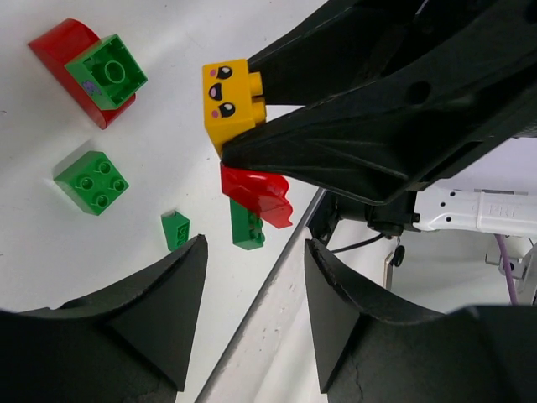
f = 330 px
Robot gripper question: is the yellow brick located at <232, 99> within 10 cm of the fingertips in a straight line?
yes
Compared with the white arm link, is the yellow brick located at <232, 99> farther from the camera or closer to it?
closer
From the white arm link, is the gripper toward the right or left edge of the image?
left
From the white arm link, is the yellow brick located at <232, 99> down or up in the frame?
up
